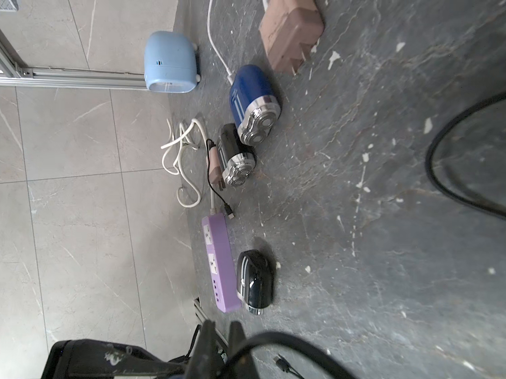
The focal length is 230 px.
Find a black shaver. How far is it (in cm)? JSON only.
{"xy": [256, 281], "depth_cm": 27.6}
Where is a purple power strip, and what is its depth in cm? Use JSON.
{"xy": [218, 261], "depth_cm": 39.4}
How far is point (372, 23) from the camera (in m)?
0.142
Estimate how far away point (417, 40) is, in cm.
12.3
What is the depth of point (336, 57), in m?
0.168
